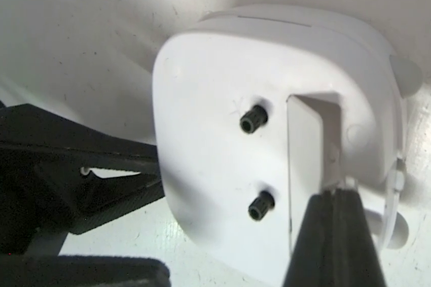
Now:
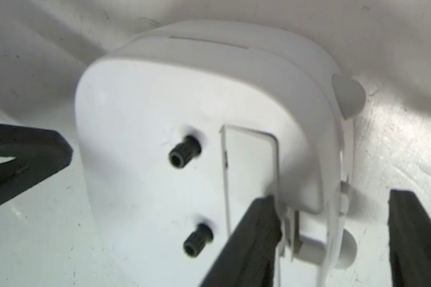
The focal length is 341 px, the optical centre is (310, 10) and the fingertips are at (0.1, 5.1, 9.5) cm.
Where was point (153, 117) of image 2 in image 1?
[224, 87]
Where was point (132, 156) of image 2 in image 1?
[203, 124]
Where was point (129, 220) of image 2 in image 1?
[196, 187]
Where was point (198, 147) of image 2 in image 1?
[265, 115]
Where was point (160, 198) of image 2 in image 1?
[228, 165]
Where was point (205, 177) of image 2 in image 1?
[270, 145]
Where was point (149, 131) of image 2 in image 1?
[220, 100]
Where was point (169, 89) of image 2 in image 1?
[239, 60]
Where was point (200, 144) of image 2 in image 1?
[267, 113]
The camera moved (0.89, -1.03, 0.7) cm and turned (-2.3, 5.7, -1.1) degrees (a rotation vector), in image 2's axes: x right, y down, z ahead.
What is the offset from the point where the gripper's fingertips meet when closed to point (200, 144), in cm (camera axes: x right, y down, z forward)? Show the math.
Same point in image 1: (267, 113)
Lens distortion: small
Without the rotation = (267, 113) rotated by (2.3, -5.7, 1.1) degrees = (231, 99)
Parallax in y = 99 - 144 = -45 px
Pixels from centre = 99 - 10 = 89 px
Depth = (focal length · move down - pixels from centre · move ahead) / parallax = (341 · (-1.03) - 89 · 0.7) / (-45) = (-351.23 - 62.3) / (-45) = -413.53 / (-45) = 9.2 cm
Right of the camera ≈ -3.0 cm
Down from the camera ≈ 3.4 cm
From the fingertips = (right, down, depth) - fingertips = (-3.0, 3.4, 9.2) - (0.1, 5.1, 9.5) = (-3.1, -1.7, -0.3) cm
Between the fingers? maybe
